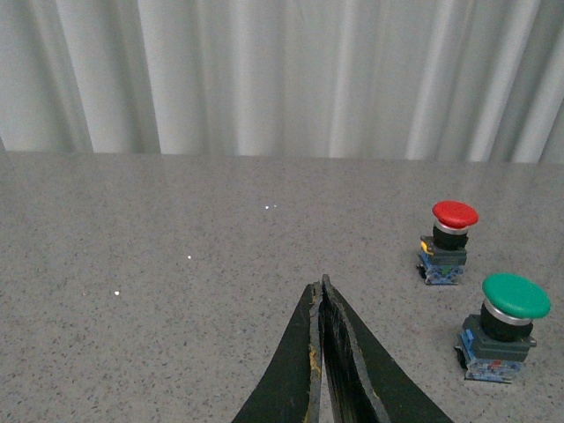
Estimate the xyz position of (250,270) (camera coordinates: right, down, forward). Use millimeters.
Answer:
(-31, 55, 358)

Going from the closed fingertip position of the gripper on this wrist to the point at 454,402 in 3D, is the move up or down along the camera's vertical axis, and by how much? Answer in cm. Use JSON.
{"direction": "down", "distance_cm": 10.6}

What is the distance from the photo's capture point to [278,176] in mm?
564

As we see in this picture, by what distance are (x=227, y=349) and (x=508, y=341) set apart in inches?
7.83

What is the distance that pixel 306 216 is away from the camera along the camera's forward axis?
0.454m

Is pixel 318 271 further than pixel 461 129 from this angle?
No

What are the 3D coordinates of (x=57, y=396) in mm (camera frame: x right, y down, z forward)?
(-154, 124, 240)

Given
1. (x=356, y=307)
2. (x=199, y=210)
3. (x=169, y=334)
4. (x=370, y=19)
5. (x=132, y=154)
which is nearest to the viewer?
(x=169, y=334)

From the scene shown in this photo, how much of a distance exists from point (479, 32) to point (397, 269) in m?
0.434

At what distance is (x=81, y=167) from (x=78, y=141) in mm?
129

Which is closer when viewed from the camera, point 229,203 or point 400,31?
point 229,203

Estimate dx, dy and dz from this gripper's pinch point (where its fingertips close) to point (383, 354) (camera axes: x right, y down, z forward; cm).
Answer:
(1.2, 0.7, -3.1)

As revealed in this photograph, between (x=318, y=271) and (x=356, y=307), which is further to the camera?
(x=318, y=271)

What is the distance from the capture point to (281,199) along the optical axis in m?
0.493

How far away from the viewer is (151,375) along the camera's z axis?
25.4 centimetres

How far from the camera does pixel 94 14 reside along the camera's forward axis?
1.795 feet

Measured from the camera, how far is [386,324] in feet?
0.977

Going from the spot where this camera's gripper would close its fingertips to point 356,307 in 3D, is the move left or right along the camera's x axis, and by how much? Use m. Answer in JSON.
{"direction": "right", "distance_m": 0.058}

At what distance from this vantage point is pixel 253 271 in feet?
1.168

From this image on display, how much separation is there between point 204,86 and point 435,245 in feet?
1.559

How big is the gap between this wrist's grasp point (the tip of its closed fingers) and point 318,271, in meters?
0.259

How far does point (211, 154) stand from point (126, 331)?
44.8cm

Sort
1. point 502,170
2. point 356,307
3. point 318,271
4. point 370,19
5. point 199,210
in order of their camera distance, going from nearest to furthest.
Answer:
1. point 356,307
2. point 318,271
3. point 199,210
4. point 370,19
5. point 502,170

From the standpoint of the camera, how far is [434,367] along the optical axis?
26.2 cm

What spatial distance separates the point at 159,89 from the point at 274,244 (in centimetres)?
36.1

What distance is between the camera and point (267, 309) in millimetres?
311

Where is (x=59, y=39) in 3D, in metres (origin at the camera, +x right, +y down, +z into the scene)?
(-0.370, -0.295, 0.579)
